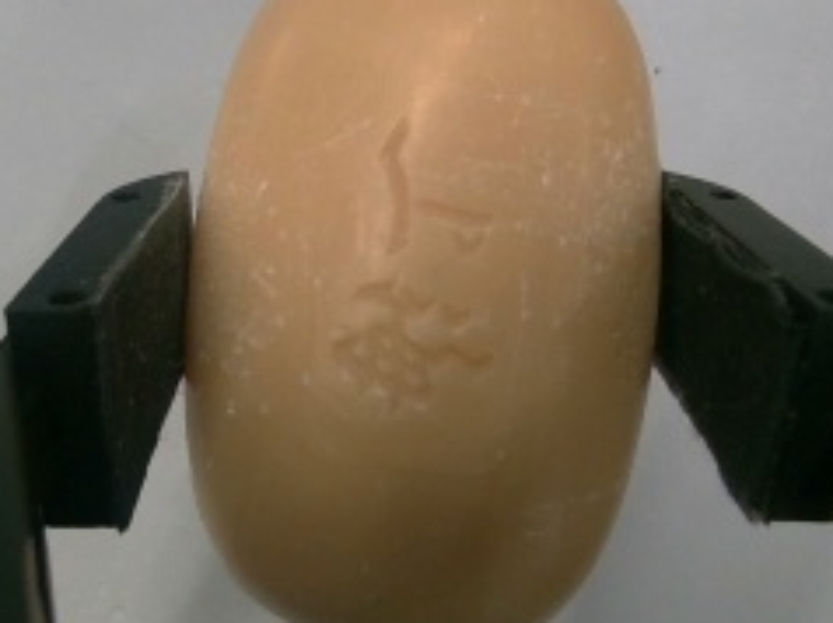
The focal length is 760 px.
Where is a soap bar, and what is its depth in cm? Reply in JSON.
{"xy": [425, 246], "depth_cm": 7.9}
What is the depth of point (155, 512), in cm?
15.2
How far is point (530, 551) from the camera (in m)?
0.08
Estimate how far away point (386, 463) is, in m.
0.08
